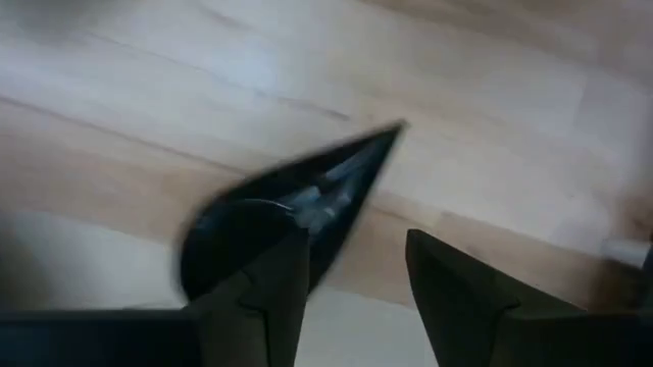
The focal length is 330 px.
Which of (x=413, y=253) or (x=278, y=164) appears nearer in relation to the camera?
(x=413, y=253)

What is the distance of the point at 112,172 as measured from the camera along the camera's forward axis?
0.386ft

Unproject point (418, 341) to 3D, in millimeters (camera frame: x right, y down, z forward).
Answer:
(38, 65, 137)

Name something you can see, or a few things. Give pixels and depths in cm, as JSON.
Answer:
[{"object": "teardrop plate", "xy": [305, 189], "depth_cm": 12.4}]

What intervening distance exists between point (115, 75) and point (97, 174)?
36mm

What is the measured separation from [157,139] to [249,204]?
0.040m

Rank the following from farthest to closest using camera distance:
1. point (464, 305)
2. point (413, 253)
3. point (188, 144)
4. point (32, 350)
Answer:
1. point (188, 144)
2. point (413, 253)
3. point (464, 305)
4. point (32, 350)

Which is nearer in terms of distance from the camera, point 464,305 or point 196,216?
point 464,305

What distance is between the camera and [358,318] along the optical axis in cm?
13.3

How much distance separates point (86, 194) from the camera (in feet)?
0.383

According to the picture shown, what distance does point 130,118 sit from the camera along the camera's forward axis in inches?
4.62

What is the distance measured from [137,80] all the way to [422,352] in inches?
6.02

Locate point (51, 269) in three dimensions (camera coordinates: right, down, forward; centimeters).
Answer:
(-9.7, 3.0, 11.7)

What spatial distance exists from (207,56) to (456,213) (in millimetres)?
114

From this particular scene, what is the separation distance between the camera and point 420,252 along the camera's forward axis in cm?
9.2

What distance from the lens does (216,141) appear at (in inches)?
4.79

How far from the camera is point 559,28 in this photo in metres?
0.137

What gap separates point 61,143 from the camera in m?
0.115
